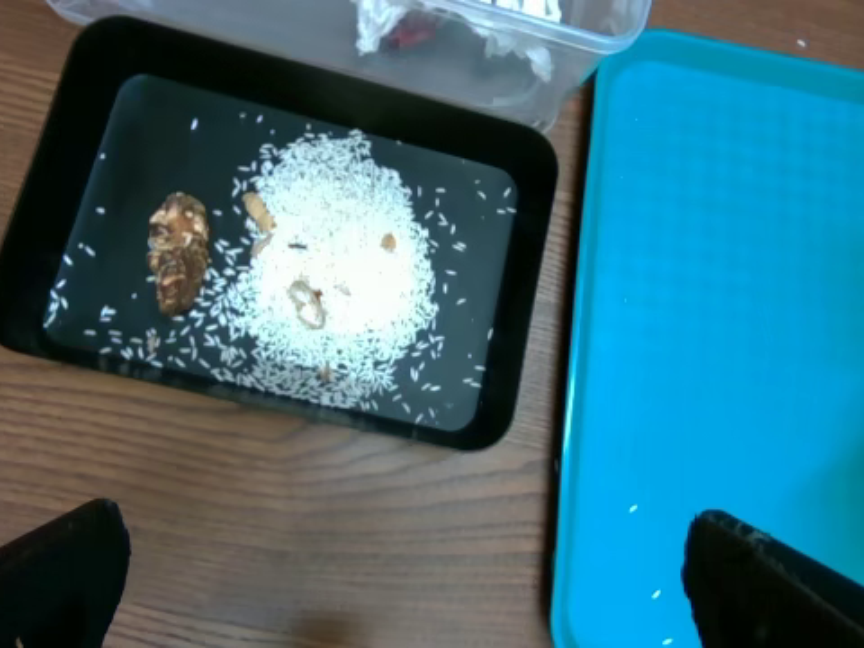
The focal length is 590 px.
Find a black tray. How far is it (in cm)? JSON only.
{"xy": [152, 78], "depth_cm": 34.3}
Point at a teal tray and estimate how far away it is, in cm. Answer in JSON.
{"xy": [785, 170], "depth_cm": 39.6}
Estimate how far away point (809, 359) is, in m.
0.376
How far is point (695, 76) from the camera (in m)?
0.397
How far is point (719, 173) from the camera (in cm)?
38.8
